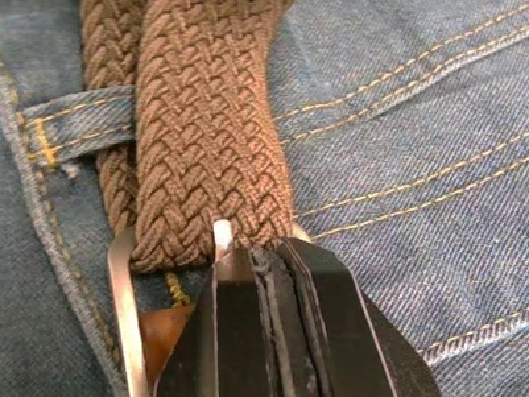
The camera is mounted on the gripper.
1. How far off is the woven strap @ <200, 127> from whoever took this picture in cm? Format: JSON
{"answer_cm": 10.7}
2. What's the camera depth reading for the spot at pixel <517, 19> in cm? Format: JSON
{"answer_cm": 17.0}
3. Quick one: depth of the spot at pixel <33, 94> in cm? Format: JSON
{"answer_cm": 12.4}
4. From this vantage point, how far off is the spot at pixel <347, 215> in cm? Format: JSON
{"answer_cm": 12.8}
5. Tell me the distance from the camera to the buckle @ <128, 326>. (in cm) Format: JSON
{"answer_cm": 9.4}
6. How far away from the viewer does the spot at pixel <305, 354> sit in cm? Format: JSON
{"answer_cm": 6.5}
